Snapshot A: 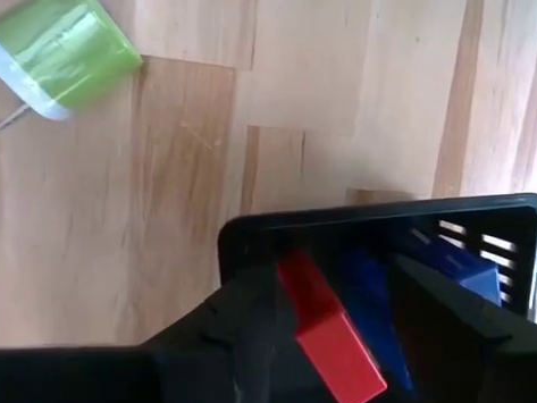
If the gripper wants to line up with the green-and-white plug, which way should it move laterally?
Left.
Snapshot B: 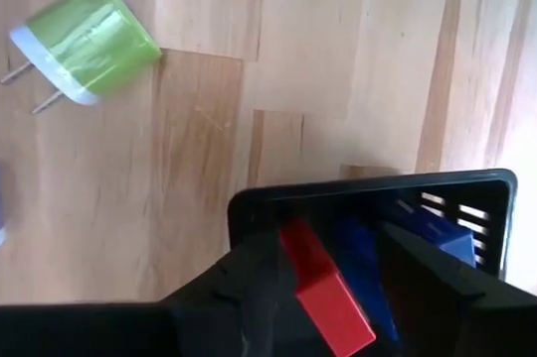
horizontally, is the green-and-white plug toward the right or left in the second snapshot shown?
Left.
